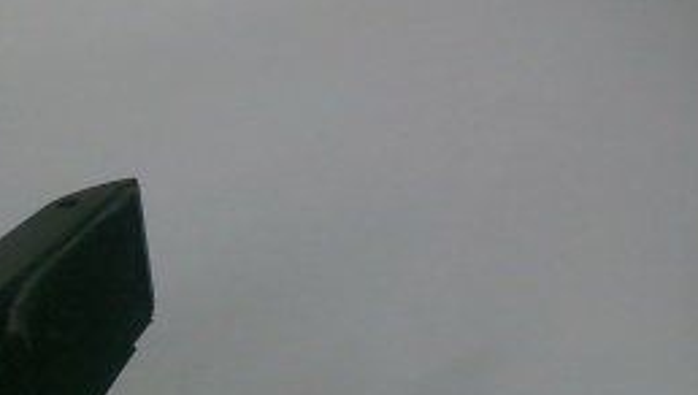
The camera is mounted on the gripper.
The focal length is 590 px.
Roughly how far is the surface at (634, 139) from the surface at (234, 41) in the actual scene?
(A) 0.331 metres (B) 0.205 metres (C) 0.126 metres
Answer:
B
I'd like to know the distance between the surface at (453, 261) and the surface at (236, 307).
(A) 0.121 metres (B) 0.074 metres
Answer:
B
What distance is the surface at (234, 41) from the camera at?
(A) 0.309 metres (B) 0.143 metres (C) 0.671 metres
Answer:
A
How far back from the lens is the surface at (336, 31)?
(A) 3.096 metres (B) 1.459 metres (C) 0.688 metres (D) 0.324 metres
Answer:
D
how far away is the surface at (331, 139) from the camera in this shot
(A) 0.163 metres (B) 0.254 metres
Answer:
B
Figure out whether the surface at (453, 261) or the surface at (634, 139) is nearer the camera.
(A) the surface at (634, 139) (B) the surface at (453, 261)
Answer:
B
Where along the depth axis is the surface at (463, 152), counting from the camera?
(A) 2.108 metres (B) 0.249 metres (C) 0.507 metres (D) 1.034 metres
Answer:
B
